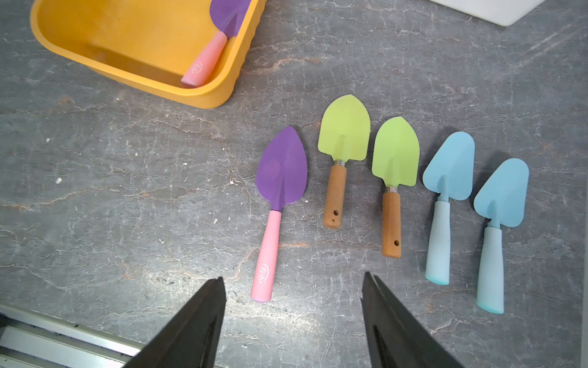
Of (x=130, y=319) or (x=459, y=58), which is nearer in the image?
(x=130, y=319)

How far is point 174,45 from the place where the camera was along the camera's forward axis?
0.32 meters

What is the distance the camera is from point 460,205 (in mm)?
309

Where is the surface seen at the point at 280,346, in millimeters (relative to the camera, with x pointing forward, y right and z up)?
(270, -11, -205)

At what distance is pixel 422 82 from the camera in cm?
33.6

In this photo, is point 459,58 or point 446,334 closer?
point 446,334

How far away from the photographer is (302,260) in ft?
0.94

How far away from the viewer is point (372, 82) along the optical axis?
33.2cm

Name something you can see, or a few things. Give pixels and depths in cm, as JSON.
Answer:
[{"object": "tabletop", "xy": [127, 191], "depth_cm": 28.9}]

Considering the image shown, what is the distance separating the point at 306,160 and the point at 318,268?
141mm

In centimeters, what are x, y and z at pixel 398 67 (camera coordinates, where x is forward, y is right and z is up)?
(33.8, 17.9, 17.0)

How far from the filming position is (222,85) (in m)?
0.26

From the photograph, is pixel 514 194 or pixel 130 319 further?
pixel 514 194

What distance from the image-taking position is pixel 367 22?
13.66 inches

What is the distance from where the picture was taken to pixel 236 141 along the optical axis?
308 mm

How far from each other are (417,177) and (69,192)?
1.647 feet

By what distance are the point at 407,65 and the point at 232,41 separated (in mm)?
286

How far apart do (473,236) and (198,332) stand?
1.252 ft
